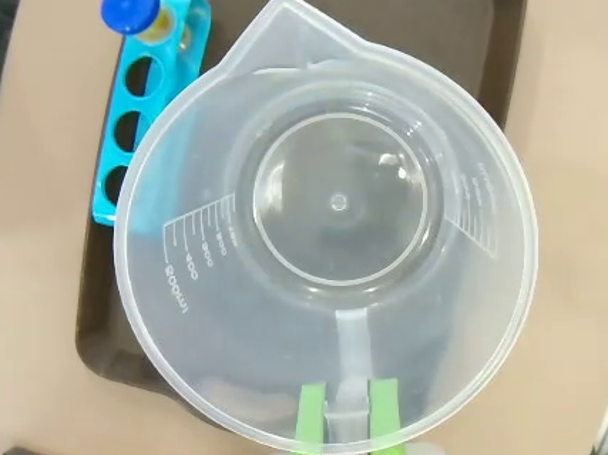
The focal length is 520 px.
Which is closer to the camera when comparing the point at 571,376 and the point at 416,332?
the point at 416,332

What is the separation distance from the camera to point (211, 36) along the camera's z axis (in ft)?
1.245

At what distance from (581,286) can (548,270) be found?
0.116 feet

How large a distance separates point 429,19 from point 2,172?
380 millimetres

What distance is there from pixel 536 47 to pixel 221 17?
0.249m

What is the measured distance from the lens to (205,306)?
0.440 ft

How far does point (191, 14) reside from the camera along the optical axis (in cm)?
33.8

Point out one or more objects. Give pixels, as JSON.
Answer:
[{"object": "beaker", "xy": [331, 226]}]

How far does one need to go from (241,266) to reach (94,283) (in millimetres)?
276

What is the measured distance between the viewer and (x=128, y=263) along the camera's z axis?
0.354 feet

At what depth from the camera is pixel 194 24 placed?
1.152 feet

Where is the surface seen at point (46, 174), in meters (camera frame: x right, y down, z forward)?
(-0.219, -0.049, 0.403)

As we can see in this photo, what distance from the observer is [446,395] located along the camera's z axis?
11.1 cm

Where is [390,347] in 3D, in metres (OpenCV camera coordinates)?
(0.026, 0.035, 0.148)

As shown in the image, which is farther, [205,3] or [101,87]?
[101,87]

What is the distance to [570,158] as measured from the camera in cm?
38.0

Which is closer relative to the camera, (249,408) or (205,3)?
(249,408)

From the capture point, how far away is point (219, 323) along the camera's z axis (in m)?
0.136
